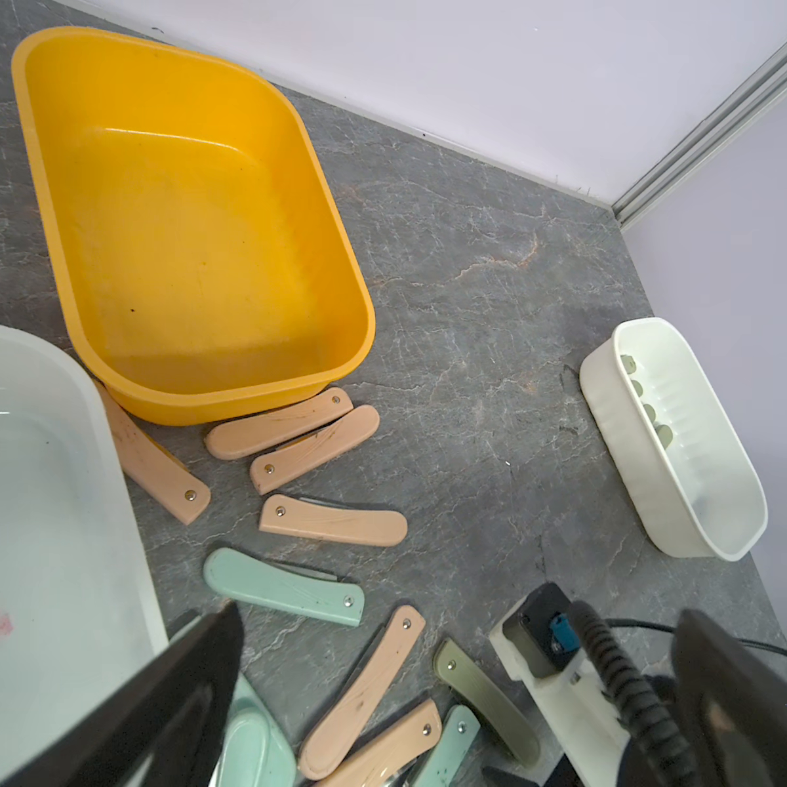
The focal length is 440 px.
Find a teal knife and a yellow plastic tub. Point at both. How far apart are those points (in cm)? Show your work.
Teal knife: pixel (242, 578), depth ~ 25.5 cm
Yellow plastic tub: pixel (216, 304), depth ~ 31.6 cm
Gap in the image plane ~ 16.5 cm
Depth gap = 31.6 - 25.5 = 6.1 cm
Straight-line distance = sqrt(gap in the image plane**2 + depth gap**2) = sqrt(16.5**2 + 6.1**2) = 17.6 cm
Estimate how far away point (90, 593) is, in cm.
22.5
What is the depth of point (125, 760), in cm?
6.4
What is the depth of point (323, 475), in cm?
31.2
